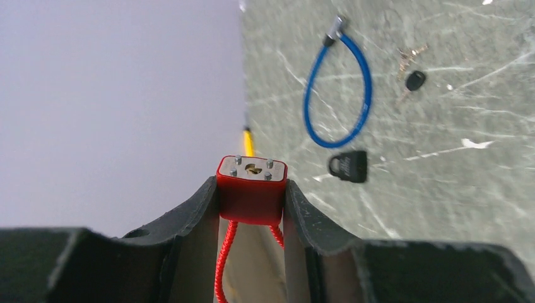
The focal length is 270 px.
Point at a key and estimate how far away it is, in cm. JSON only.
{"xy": [415, 81], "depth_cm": 40.5}
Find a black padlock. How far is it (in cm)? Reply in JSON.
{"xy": [348, 163], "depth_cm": 48.3}
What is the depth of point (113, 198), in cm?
63.0
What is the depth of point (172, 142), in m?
0.731
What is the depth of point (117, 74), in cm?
68.9
